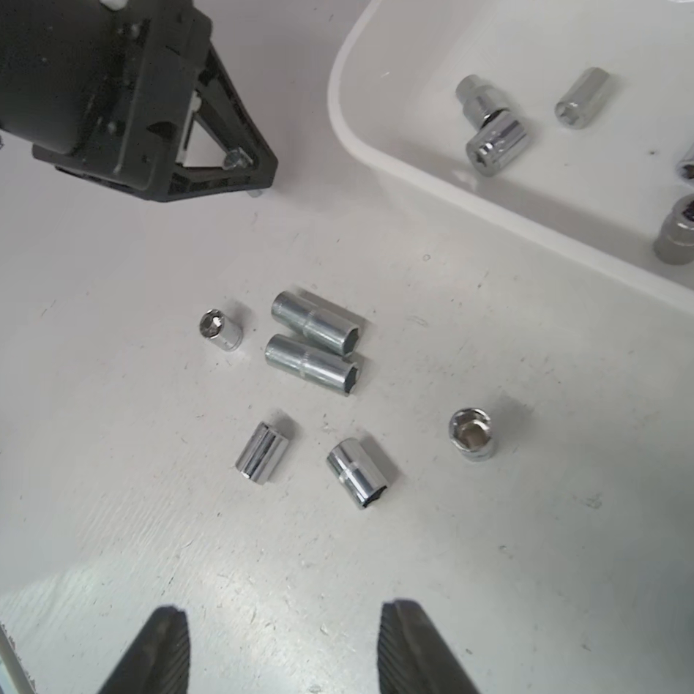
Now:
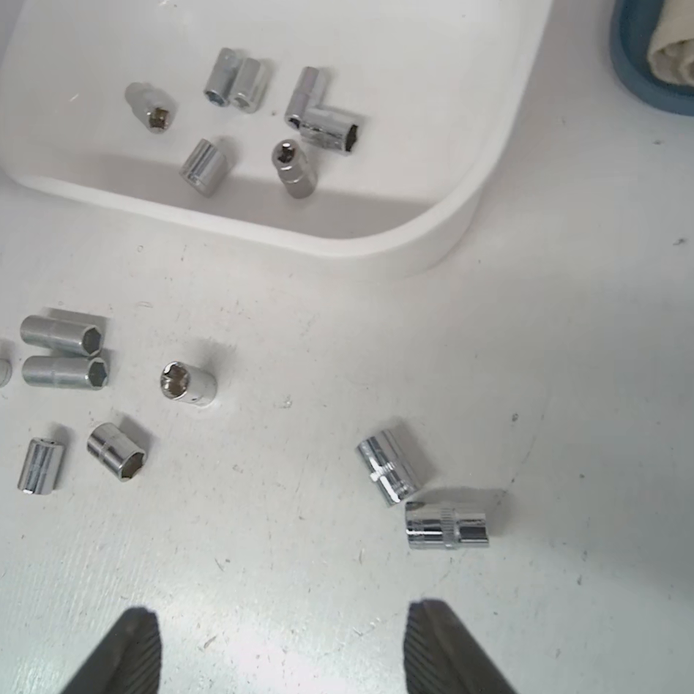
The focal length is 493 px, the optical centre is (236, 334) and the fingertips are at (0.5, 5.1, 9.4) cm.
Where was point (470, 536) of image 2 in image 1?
out of view
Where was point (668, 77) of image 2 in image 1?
out of view
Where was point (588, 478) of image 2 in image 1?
out of view
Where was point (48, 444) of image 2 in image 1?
[276, 433]
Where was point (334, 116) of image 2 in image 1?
out of view
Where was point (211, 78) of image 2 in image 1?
[570, 90]
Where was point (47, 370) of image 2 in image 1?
[297, 357]
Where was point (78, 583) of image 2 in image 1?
[271, 591]
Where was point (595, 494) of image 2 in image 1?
out of view
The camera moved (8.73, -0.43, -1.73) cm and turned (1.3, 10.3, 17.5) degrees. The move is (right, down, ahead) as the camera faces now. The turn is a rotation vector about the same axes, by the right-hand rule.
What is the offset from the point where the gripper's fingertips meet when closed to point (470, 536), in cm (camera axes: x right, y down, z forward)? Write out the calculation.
Match in image 1: out of view, so can't triangulate
Estimated depth ≈ 17.3 cm
Right of the camera ≈ 8.2 cm
Down from the camera ≈ 6.6 cm
Offset = (right, down, depth) - fingertips = (8.2, 6.6, 17.3) - (0.5, 5.1, 9.4) = (7.7, 1.5, 7.9) cm
Is that point where the fingertips would close? no
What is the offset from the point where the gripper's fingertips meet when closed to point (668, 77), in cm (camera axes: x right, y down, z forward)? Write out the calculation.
Match in image 1: out of view, so can't triangulate
Estimated depth ≈ 18.3 cm
Right of the camera ≈ 16.1 cm
Down from the camera ≈ -9.0 cm
Offset = (right, down, depth) - fingertips = (16.1, -9.0, 18.3) - (0.5, 5.1, 9.4) = (15.6, -14.1, 8.9) cm
Is that point where the fingertips would close? no
